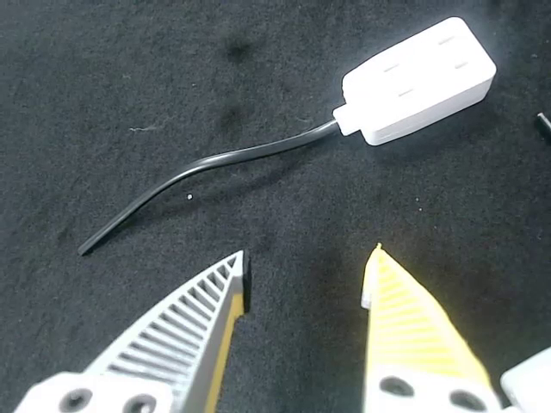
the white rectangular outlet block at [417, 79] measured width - 3 cm
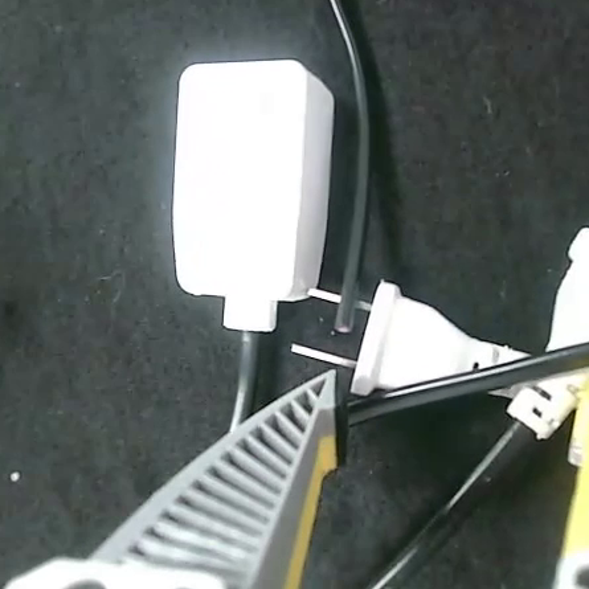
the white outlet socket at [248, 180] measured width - 3 cm
